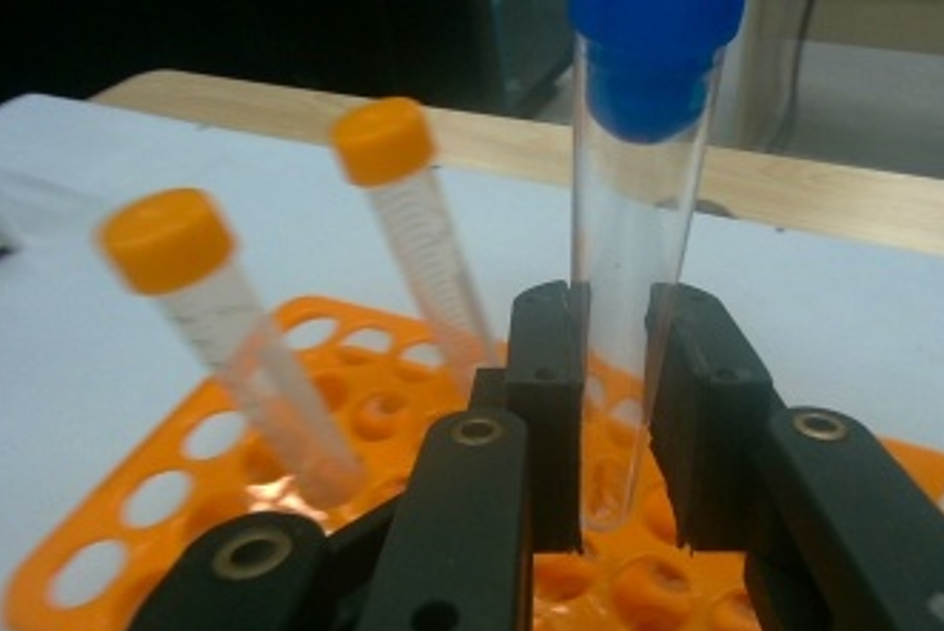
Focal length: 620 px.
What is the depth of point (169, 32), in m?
0.833
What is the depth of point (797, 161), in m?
0.384
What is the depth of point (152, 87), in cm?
55.6
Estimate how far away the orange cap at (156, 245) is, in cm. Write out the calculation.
Actual size ≈ 1.9 cm
Edges: (118, 265), (217, 215)
Size in pixels = √((217 - 118)² + (265 - 215)²) = 111 px
Distance from the camera = focal length × actual size / size in pixels = 620 × 1.9 / 111 = 10.6 cm
